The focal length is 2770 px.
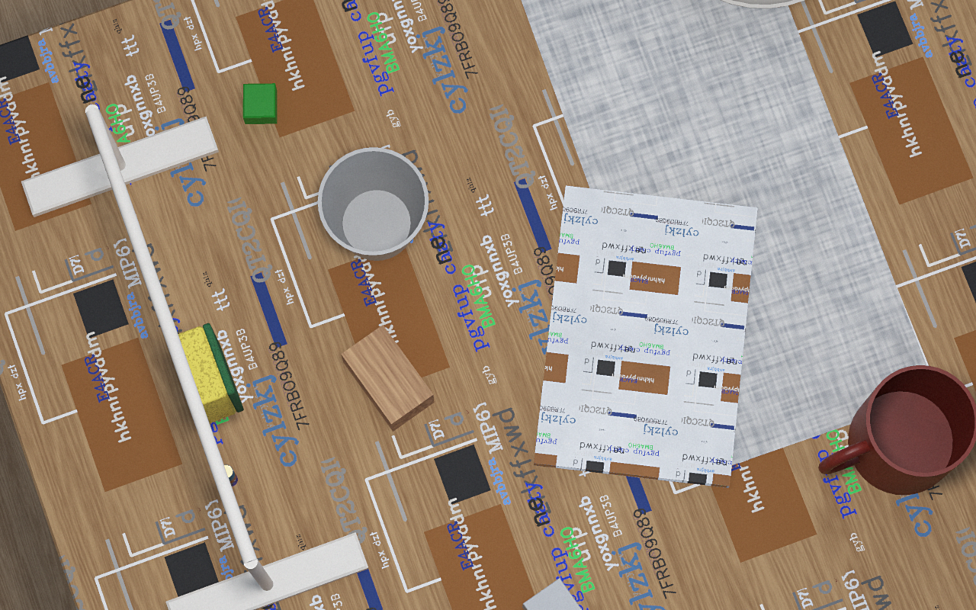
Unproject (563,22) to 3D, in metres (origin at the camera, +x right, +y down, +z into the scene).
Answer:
(0.063, -0.235, 2.307)

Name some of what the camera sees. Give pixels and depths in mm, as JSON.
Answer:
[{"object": "cup", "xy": [373, 202], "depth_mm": 2271}, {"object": "sponge", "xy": [210, 373], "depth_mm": 2080}]

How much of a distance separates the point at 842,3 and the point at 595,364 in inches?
14.68

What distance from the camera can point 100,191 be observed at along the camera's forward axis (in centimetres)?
226.6

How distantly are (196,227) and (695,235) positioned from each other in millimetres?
408

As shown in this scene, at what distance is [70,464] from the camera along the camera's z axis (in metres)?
2.231

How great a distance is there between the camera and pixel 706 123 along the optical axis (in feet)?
7.512

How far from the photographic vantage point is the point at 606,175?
2280 millimetres

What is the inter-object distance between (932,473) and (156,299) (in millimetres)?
606

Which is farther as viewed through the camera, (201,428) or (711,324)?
(711,324)

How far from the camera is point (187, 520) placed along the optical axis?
7.291 ft

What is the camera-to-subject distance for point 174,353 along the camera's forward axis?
206.7 cm

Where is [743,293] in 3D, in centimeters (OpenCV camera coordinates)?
(20.7, -0.9, 224.8)

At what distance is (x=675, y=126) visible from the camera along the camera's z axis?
2.289m

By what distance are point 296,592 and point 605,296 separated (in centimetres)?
34.4

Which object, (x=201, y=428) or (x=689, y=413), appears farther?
(x=689, y=413)

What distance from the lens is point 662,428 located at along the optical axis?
2226 mm
